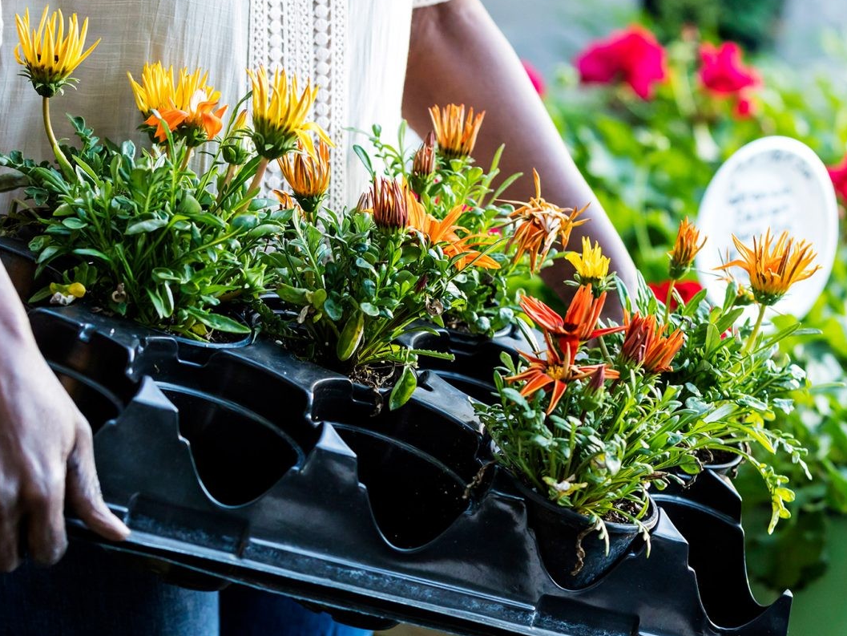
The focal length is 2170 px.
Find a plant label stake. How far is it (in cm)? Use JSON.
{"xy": [772, 208], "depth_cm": 178.8}
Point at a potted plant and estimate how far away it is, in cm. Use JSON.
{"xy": [632, 413], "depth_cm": 130.3}
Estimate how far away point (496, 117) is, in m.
1.557
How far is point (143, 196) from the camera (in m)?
1.276
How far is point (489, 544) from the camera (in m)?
1.248
